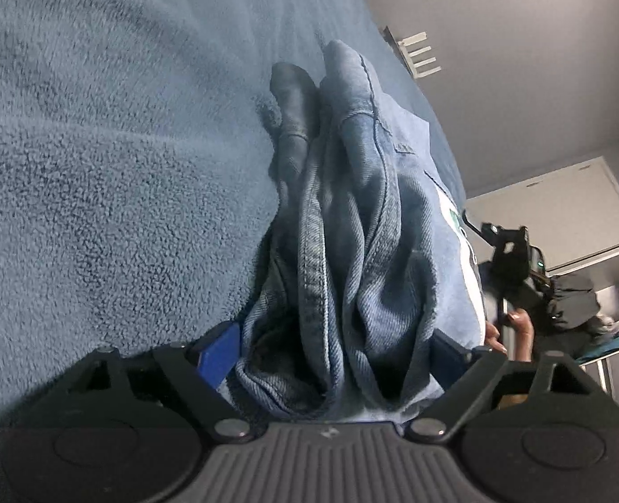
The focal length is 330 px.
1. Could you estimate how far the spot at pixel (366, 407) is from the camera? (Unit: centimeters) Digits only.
14.1
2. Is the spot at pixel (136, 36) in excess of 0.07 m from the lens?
Yes.
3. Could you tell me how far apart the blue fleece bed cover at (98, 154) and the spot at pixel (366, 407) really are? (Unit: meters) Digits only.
0.148
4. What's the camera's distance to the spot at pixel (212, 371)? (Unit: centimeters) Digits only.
10.1
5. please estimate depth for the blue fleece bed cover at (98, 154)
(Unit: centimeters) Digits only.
9.1
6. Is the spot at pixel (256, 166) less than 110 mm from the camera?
No.
